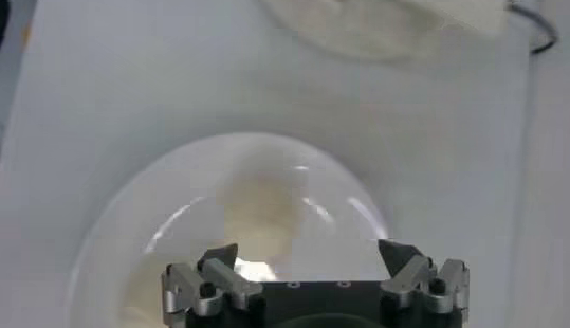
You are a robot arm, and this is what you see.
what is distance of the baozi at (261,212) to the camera About 0.363 m.
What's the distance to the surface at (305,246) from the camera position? 0.375 m, roughly.
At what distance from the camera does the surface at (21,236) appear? 0.305 m or so.
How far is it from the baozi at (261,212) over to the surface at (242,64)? About 0.158 m apart.
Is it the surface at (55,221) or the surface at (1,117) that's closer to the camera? The surface at (55,221) sits closer.
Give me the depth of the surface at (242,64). Depth: 0.373 m.
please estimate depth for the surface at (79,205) Estimated at 0.319 m.
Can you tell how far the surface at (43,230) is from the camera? Somewhere near 0.310 m.
